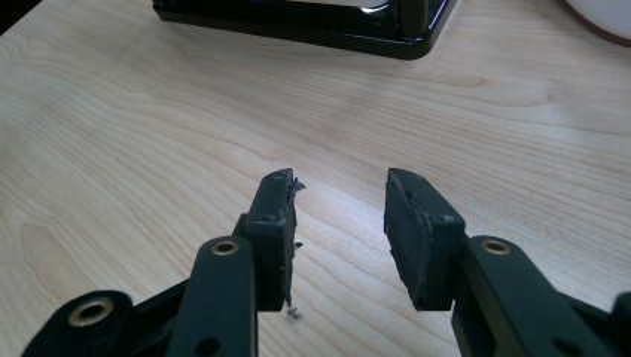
### The spot at (457,189) and the spot at (67,170): which is further from the camera? Answer in JSON.
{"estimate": "spot at (67,170)"}

### The spot at (412,241) and the spot at (532,170): which is further from the camera? Answer in JSON.
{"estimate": "spot at (532,170)"}

### The spot at (23,214) and the spot at (462,208): which is further from the camera? Answer in JSON.
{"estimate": "spot at (23,214)"}

